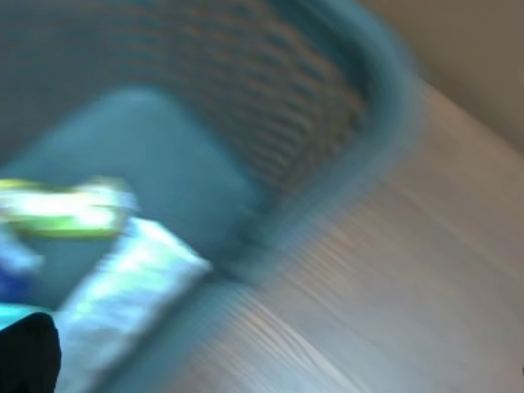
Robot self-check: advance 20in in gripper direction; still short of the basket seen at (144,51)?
no
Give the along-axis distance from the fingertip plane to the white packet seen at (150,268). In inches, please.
10.6
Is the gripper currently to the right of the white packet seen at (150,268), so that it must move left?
yes
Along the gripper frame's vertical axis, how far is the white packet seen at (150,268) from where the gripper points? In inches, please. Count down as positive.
7.3
